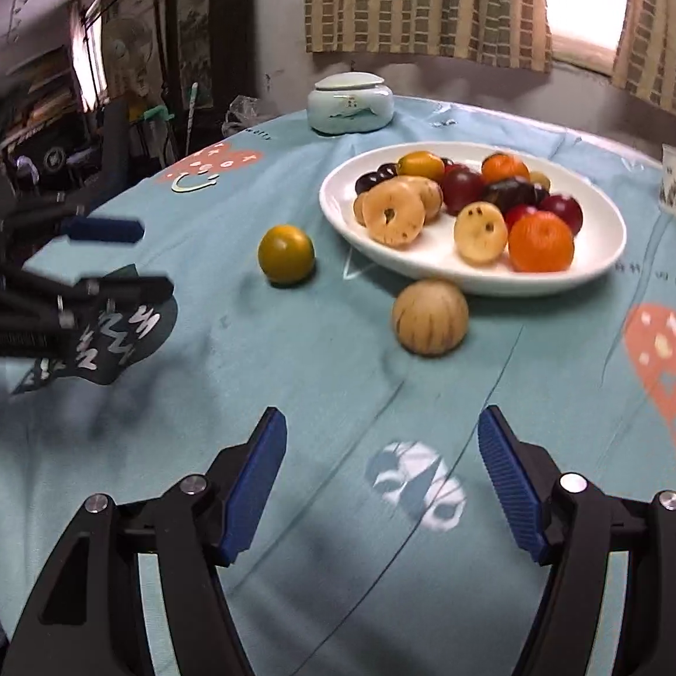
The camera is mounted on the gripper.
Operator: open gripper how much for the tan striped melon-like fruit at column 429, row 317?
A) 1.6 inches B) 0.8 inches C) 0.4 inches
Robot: A
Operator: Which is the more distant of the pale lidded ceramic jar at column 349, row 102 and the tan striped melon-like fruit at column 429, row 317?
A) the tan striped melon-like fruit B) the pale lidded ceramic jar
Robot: B
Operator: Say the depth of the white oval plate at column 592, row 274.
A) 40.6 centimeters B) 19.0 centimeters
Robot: B
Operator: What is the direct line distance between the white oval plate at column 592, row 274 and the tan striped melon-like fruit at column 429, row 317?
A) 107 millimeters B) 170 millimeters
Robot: A
